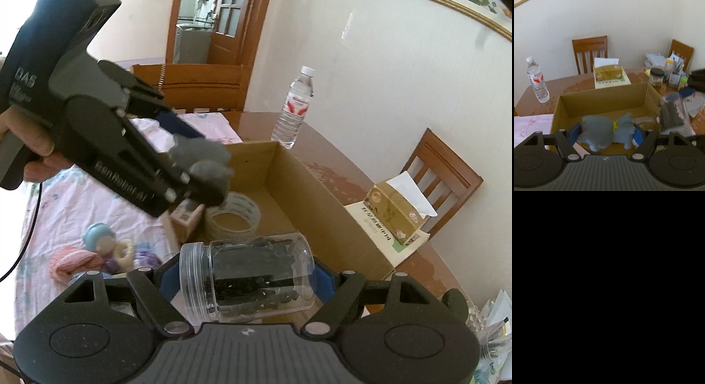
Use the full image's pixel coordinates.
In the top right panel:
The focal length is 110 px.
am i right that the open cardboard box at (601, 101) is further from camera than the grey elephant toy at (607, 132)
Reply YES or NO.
YES

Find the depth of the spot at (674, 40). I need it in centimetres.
112 centimetres

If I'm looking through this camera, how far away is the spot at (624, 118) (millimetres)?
131 millimetres

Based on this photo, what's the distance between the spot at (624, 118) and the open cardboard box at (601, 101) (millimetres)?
227 millimetres

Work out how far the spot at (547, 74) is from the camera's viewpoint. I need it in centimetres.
123 centimetres

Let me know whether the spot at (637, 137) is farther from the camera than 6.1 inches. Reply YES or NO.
NO

